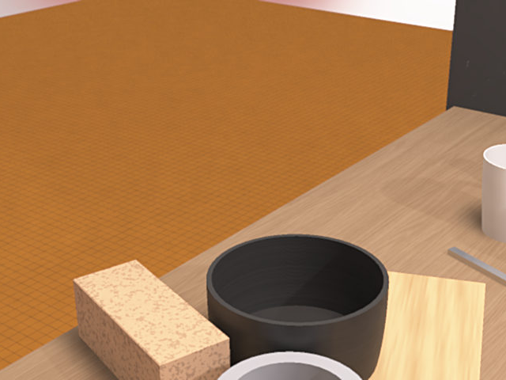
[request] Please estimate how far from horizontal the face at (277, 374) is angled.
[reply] 90 deg
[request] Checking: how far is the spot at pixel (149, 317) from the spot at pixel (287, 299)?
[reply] 14 cm
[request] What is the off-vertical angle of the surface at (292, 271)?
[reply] 3 deg
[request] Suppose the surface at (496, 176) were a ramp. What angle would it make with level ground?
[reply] 87 deg
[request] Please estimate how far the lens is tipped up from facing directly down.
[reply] 66 deg
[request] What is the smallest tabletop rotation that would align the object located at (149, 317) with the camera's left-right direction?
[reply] 56 deg
